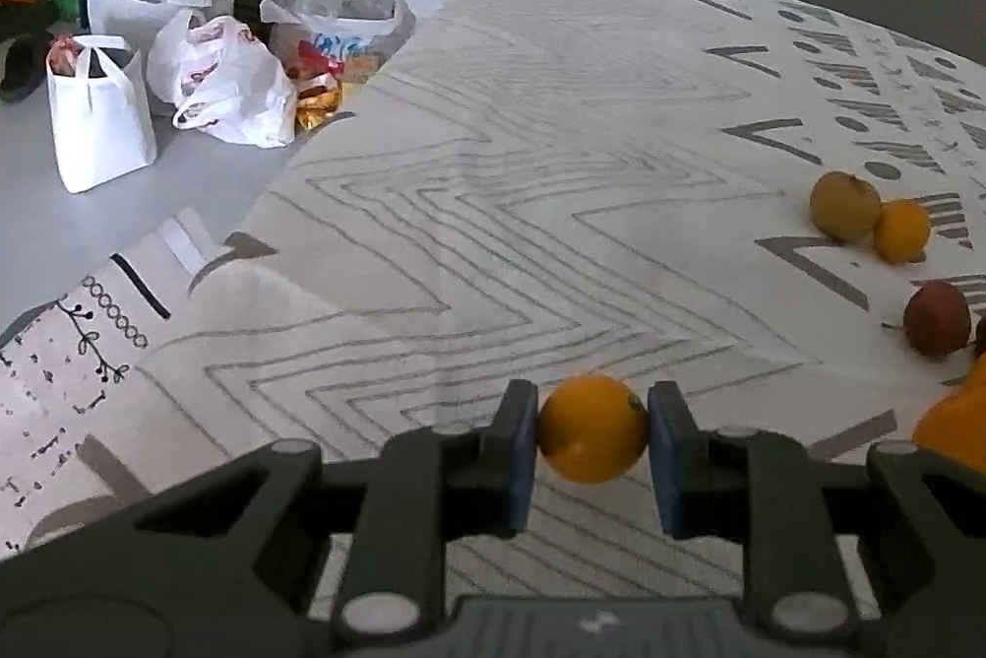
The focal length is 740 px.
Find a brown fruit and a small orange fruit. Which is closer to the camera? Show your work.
Brown fruit: at (847, 205), depth ~ 26.9 cm
Small orange fruit: at (984, 431), depth ~ 18.1 cm
Compare the depths: 18.1 < 26.9
Closer: small orange fruit
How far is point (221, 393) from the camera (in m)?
0.163
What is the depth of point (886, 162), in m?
0.329
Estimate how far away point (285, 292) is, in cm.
19.2
